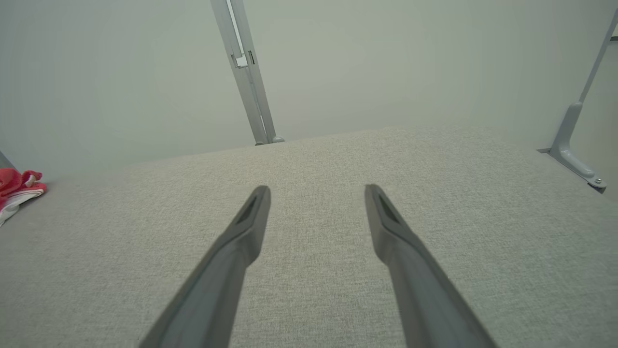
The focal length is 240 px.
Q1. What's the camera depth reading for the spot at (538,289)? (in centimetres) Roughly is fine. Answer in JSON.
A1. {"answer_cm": 18}

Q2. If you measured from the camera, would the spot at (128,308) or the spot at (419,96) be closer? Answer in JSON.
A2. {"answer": "spot at (128,308)"}

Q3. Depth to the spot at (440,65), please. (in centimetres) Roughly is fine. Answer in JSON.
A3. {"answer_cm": 64}

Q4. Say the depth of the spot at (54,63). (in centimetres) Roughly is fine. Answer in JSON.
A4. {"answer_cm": 61}

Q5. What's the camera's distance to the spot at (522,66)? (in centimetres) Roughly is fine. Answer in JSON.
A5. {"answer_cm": 64}

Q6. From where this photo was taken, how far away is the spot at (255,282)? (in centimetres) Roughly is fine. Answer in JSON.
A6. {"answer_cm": 21}

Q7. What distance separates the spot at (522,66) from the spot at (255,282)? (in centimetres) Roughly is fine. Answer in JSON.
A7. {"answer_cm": 87}

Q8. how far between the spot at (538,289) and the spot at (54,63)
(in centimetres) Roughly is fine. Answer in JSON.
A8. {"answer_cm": 105}

